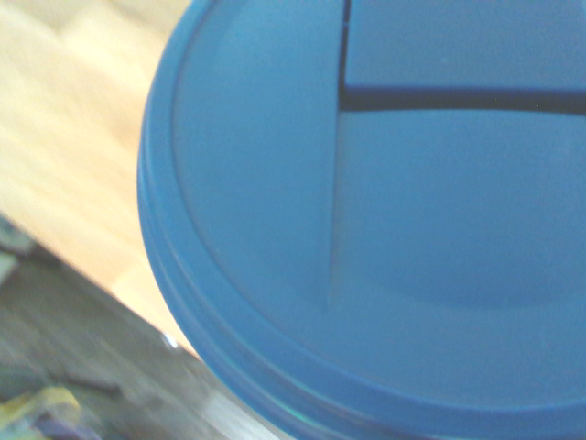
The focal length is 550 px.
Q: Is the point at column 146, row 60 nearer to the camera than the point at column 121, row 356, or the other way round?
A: The point at column 146, row 60.
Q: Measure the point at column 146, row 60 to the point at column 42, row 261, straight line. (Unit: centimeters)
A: ~109.7 cm.
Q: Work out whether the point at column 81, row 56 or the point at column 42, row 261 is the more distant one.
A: The point at column 42, row 261.
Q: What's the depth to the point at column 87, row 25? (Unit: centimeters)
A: ~50.1 cm.
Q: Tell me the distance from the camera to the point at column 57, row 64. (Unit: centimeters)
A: ~48.9 cm.
